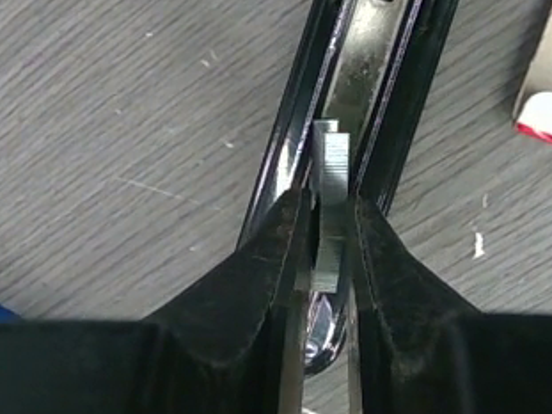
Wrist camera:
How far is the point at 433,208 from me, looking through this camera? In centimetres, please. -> ~18.1 cm
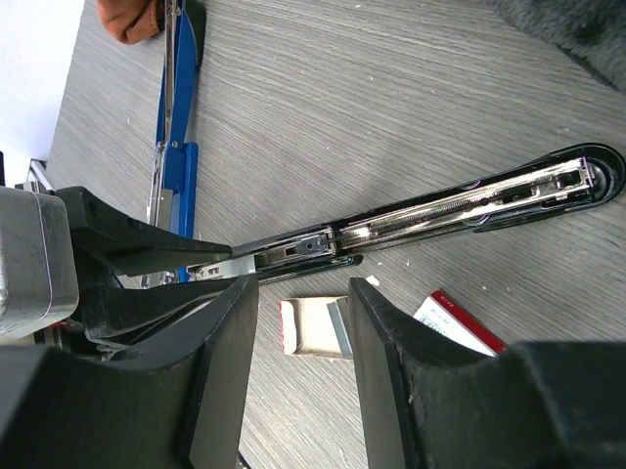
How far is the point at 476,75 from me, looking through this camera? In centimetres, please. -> ~20.8 cm
